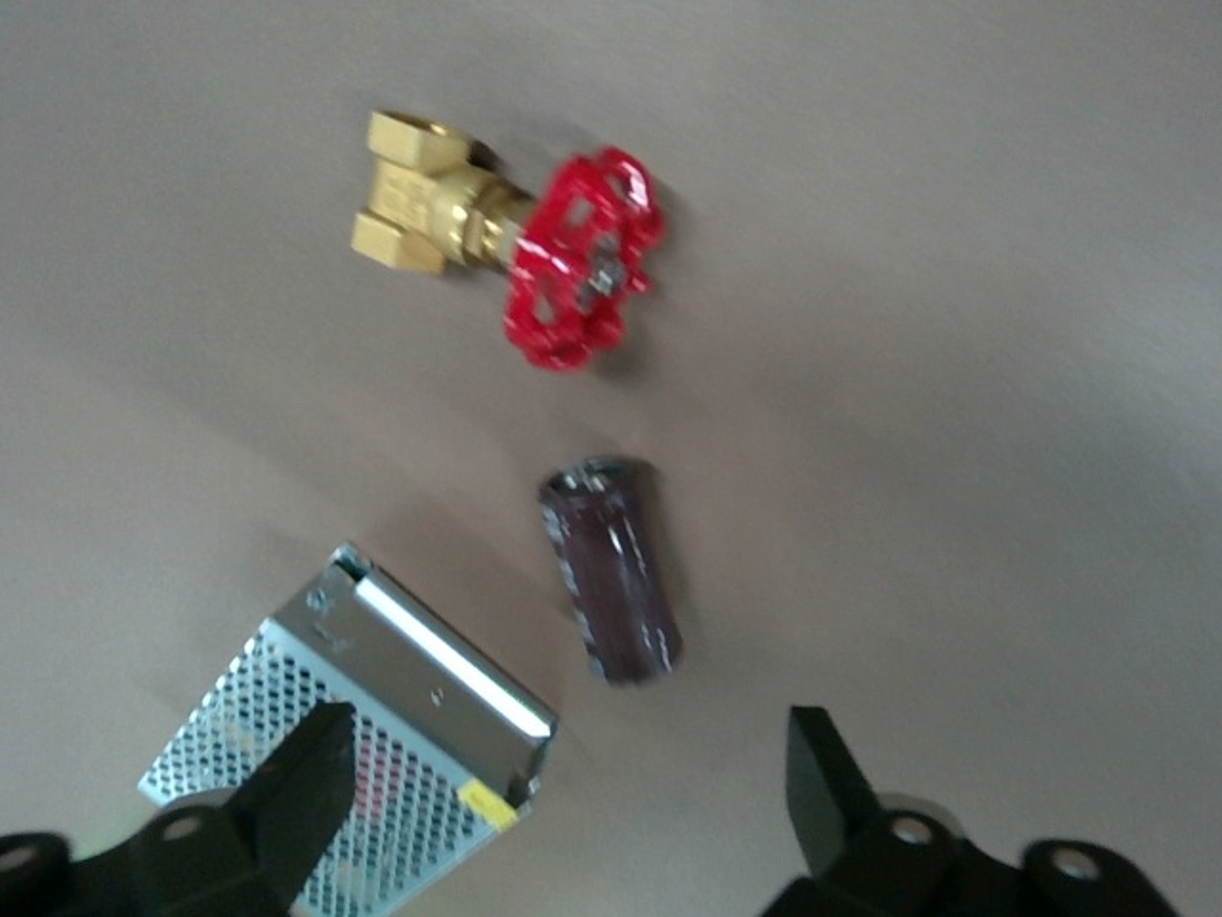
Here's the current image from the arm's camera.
**Question:** Is the dark electrolytic capacitor narrow enough to fit between fingers that open to 50 mm?
**Answer:** Yep.

**Question:** As seen in the frame, should the red valve handle be carried up or down to reach the dark electrolytic capacitor?
**Answer:** down

